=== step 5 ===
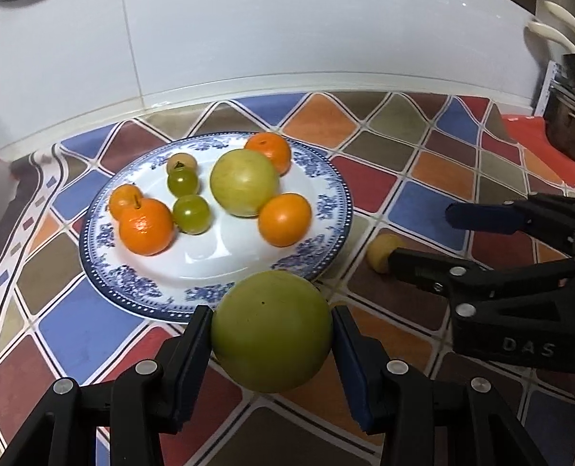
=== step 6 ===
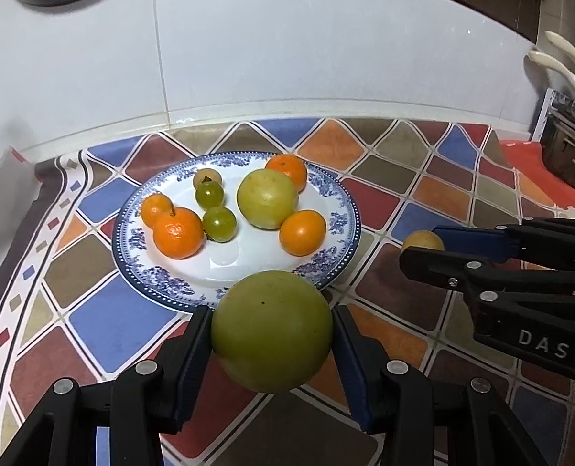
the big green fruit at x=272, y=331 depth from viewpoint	9.3 cm
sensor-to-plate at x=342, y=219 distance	25.2 cm
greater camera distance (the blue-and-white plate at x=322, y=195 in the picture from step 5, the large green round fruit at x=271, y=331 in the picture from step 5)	the blue-and-white plate
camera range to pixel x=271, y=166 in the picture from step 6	27.2 cm
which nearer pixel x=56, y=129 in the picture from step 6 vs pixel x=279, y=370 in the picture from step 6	pixel x=279, y=370 in the picture from step 6
